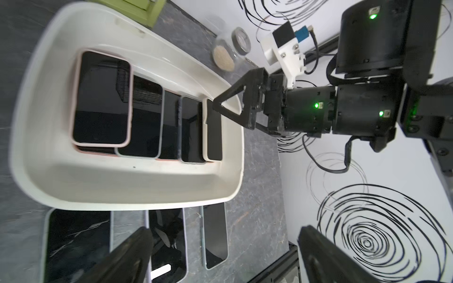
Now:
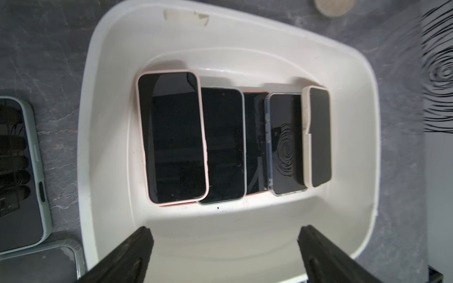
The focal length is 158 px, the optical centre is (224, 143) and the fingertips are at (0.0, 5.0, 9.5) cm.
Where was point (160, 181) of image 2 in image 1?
[85, 126]
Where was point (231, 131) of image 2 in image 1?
[152, 110]
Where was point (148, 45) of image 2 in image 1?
[97, 33]
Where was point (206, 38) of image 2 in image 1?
[141, 46]
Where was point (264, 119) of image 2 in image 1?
[178, 110]
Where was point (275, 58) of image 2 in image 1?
[187, 75]
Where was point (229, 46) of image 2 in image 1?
[157, 57]
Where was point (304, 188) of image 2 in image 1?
[203, 162]
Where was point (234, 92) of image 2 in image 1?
[157, 85]
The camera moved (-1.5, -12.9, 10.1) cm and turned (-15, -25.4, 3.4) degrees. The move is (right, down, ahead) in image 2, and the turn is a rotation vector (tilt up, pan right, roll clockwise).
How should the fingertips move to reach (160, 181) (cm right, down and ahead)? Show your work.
In image 1: (85, 126)
Lens distortion: small
With the camera's turn undone = (85, 126) rotated by (15, 25.4, -3.4) degrees = (174, 96)
Disparity in y = 96 − 181 = -85 px
Pixels from centre = 96 − 143 = -47 px
Depth = (focal length × move down − pixels from centre × move ahead) / disparity = (158 × (-12.9) − (-47) × 10.1) / (-85) = (-2038.2 − (-474.7)) / (-85) = -1563.5 / (-85) = 18.4 cm
Right of the camera ≈ -7.4 cm
Down from the camera ≈ 4.2 cm
Offset = (right, down, depth) − fingertips = (-7.4, 4.2, 18.4) − (0.0, 5.0, 9.5) = (-7.4, -0.8, 8.9) cm
Would the fingertips close on that exact spot? no
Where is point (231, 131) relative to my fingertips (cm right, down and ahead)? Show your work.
In image 1: (152, 110)
Lens distortion: small
With the camera's turn undone = (152, 110) rotated by (15, 25.4, -3.4) degrees = (221, 71)
Disparity in y = 71 − 131 = -60 px
Pixels from centre = 71 − 143 = -72 px
Depth = (focal length × move down − pixels from centre × move ahead) / disparity = (158 × (-12.9) − (-72) × 10.1) / (-60) = (-2038.2 − (-727.2)) / (-60) = -1311 / (-60) = 21.9 cm
Right of the camera ≈ 1.0 cm
Down from the camera ≈ -1.4 cm
Offset = (right, down, depth) − fingertips = (1.0, -1.4, 21.9) − (0.0, 5.0, 9.5) = (1.0, -6.4, 12.4) cm
Would the fingertips close on that exact spot? no
